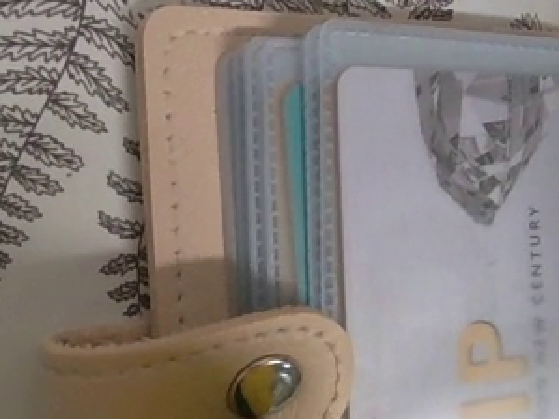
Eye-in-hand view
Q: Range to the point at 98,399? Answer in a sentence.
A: The point at 98,399 sits 9 cm from the camera.
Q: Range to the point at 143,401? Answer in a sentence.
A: The point at 143,401 sits 9 cm from the camera.
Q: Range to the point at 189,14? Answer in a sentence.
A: The point at 189,14 sits 10 cm from the camera.
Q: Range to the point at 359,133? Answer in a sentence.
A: The point at 359,133 sits 10 cm from the camera.
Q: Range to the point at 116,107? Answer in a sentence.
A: The point at 116,107 sits 9 cm from the camera.
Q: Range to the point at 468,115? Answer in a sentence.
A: The point at 468,115 sits 10 cm from the camera.
